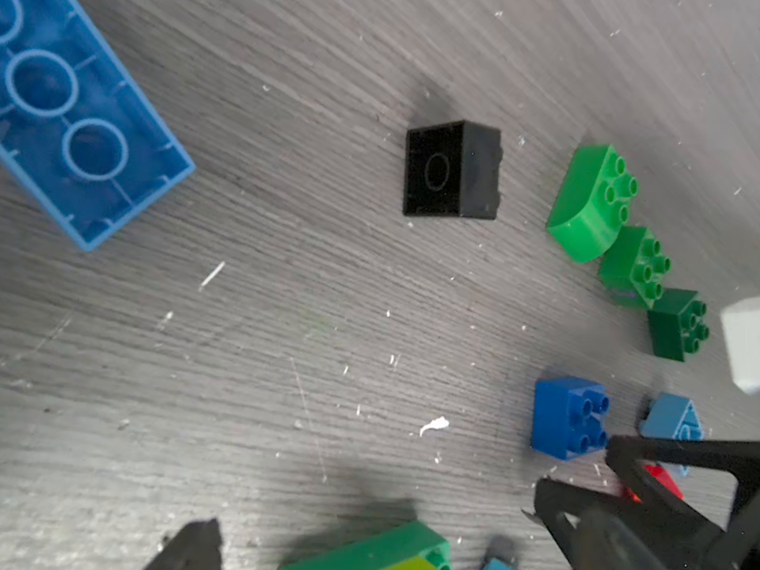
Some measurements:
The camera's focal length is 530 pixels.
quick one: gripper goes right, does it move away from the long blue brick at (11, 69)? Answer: yep
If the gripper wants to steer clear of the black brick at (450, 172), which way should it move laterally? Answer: left
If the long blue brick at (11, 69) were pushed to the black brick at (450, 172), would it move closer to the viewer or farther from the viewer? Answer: farther
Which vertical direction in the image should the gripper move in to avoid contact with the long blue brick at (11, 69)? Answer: down
